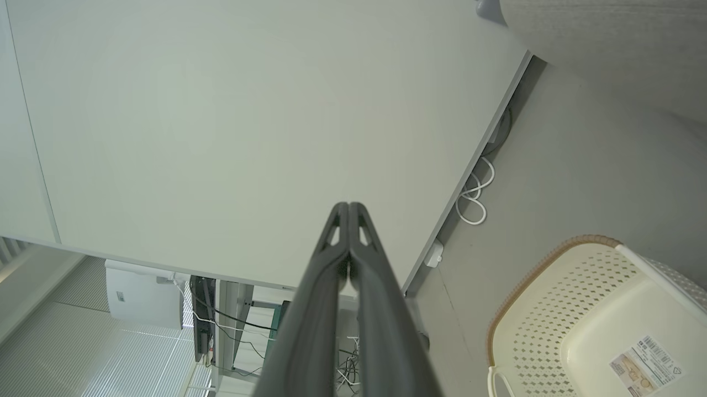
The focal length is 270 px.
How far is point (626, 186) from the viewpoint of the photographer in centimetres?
43.3

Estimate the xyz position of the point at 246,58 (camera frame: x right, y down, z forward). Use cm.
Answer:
(-23.5, -31.2, 60.0)

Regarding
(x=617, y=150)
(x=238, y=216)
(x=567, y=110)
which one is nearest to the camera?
(x=617, y=150)

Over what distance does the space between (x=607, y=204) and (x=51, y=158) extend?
129.3 centimetres

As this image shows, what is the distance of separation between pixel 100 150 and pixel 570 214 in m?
1.119

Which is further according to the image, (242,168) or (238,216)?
(238,216)

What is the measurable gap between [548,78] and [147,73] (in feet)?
3.127

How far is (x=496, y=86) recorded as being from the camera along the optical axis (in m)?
0.659

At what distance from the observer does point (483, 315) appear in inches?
27.15

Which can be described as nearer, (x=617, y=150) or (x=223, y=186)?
(x=617, y=150)

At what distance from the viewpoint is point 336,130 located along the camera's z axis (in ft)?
2.276

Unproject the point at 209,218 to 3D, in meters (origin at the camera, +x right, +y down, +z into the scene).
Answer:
(-0.427, 0.066, 0.810)

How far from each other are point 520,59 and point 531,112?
0.132m

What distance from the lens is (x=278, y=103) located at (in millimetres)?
653

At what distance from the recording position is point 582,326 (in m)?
0.438

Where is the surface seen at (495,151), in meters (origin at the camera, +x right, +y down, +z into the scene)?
(0.424, -0.132, 0.780)

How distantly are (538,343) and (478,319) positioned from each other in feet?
0.837

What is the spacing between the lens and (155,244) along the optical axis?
2.787 feet

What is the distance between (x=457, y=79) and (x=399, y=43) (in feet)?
0.550

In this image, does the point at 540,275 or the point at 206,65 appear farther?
the point at 206,65

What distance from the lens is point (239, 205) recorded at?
0.792 m

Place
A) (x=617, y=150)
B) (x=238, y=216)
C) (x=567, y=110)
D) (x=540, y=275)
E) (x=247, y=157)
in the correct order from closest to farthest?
1. (x=540, y=275)
2. (x=617, y=150)
3. (x=567, y=110)
4. (x=247, y=157)
5. (x=238, y=216)

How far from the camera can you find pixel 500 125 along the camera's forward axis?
0.763m
